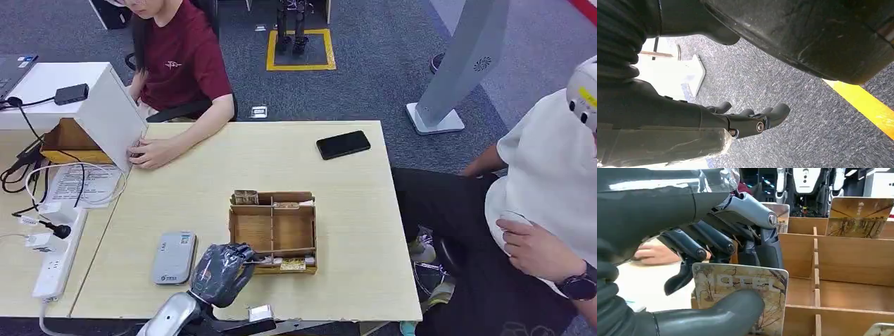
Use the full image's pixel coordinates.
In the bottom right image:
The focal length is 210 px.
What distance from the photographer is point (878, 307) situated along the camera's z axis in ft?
0.59

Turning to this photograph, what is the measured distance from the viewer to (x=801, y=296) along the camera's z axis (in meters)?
0.20

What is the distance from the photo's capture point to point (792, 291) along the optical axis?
0.690ft

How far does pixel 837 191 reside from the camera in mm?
1812

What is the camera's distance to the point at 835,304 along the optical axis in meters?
0.19

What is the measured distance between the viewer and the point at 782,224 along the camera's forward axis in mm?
242

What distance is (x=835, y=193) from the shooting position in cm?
183.3

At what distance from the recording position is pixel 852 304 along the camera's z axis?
0.616 ft
